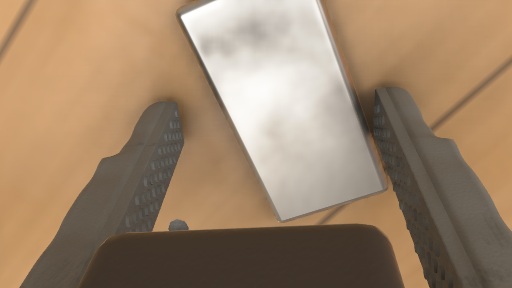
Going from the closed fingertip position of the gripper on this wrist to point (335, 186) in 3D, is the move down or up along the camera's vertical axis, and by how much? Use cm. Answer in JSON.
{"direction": "down", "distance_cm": 2.5}

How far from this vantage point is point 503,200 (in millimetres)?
184

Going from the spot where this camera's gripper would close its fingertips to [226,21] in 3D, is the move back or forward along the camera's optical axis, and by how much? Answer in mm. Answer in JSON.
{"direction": "back", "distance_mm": 19}

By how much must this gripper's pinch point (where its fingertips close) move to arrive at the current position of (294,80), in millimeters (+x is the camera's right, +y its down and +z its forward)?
(6, -11, -11)

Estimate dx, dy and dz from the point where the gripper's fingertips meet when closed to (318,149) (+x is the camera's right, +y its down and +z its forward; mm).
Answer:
(15, 12, 1)

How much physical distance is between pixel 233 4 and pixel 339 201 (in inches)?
3.21

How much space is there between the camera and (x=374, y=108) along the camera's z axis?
160 millimetres

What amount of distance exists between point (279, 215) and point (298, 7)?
79 millimetres

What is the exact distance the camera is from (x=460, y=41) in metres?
0.155

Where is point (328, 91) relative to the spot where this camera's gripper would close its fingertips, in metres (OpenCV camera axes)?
(0.017, -0.008, -0.009)

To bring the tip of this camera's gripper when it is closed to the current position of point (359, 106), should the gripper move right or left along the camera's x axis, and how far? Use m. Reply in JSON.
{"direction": "right", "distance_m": 0.028}

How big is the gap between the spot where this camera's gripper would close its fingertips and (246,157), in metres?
0.019

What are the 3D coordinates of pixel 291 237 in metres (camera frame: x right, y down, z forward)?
(0.004, 0.009, 0.049)

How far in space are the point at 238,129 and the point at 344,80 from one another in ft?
0.130

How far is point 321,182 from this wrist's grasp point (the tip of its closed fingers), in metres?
0.030

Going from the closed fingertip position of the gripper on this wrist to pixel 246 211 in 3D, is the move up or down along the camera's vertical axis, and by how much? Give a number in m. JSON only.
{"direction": "down", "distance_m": 0.036}

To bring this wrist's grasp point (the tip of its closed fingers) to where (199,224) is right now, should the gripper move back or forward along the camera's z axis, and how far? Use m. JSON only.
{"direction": "forward", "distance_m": 0.028}

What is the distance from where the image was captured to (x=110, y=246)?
0.050 metres

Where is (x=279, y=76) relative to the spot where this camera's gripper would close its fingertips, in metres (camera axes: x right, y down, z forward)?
(0.001, -0.012, -0.011)

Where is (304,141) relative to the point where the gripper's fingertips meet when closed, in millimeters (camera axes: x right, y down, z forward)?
(10, 9, 0)
